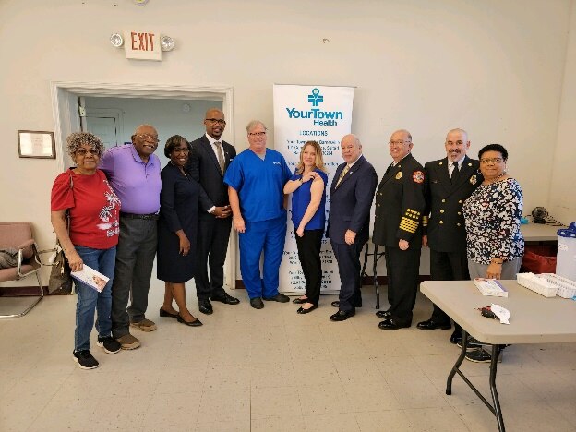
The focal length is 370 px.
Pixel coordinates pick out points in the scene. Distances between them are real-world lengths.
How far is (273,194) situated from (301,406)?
1.73 m

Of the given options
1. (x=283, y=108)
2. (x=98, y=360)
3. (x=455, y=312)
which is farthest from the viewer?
(x=283, y=108)

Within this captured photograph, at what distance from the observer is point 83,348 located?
244 cm

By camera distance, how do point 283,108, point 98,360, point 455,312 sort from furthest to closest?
point 283,108 > point 98,360 > point 455,312

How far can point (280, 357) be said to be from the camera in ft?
8.40

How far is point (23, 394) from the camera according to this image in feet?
7.06

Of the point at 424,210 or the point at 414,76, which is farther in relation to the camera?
the point at 414,76

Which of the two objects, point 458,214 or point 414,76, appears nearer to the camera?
point 458,214

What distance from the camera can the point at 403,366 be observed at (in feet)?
8.13

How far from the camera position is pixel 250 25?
11.2ft

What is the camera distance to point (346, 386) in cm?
225

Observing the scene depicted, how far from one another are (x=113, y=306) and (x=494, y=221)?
2.63m

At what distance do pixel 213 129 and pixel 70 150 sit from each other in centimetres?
124

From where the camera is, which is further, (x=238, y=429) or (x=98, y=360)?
(x=98, y=360)

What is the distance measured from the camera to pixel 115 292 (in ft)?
8.49

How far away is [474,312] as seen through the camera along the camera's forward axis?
5.47ft

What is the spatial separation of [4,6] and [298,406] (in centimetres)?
396

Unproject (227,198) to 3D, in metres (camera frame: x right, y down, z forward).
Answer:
(-0.54, -0.16, 3.32)

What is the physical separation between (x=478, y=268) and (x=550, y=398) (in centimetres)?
83

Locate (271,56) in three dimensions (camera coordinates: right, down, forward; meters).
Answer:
(-0.15, -1.51, 3.49)

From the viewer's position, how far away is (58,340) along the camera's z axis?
278cm

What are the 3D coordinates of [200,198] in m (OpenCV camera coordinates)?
(-0.73, -0.14, 3.09)

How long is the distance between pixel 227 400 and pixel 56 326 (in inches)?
70.0
